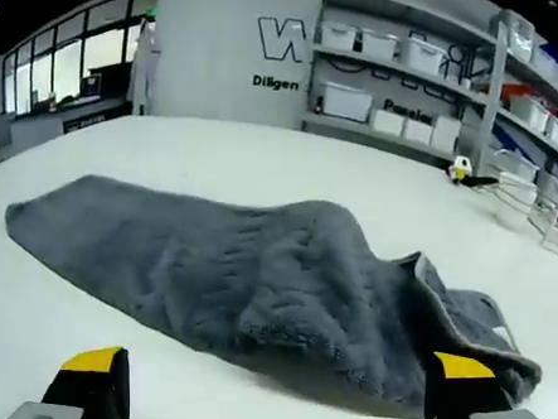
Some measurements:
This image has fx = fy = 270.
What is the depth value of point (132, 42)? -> Somewhere near 2848 mm.
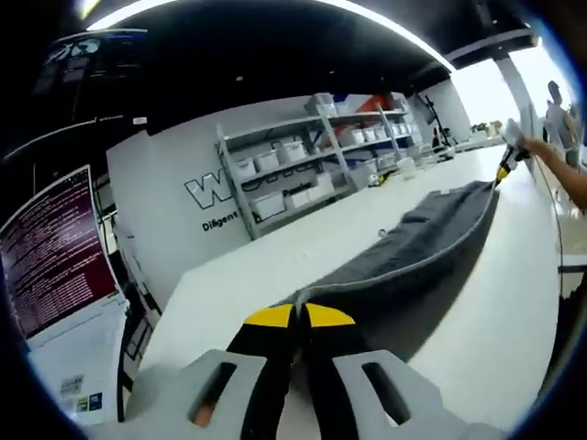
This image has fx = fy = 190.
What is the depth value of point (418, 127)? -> Somewhere near 4419 mm.
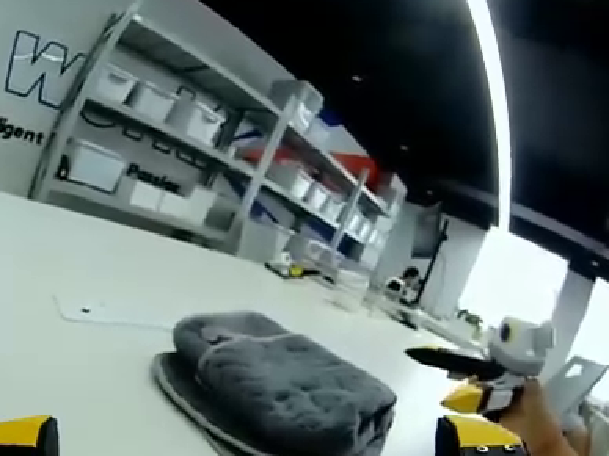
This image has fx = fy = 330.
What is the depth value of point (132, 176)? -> Somewhere near 2451 mm.
